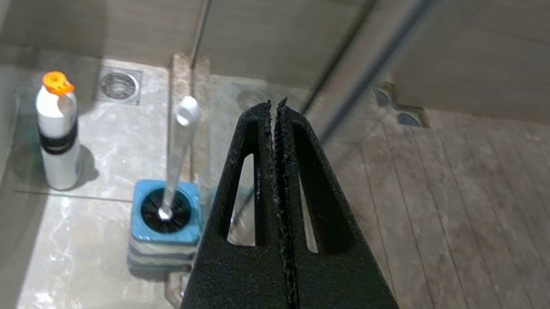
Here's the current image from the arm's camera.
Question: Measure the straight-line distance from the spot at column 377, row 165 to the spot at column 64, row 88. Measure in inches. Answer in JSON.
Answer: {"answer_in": 29.4}

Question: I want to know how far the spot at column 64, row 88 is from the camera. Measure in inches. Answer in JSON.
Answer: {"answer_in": 22.7}

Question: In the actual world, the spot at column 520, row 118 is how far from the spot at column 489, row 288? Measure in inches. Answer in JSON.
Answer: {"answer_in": 23.9}

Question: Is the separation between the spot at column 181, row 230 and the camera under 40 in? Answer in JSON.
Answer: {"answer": true}

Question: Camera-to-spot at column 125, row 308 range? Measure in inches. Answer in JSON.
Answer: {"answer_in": 28.1}

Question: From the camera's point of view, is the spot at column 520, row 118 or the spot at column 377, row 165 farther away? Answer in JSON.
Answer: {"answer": "spot at column 520, row 118"}

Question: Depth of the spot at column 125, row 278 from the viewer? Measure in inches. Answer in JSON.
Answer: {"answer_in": 29.0}

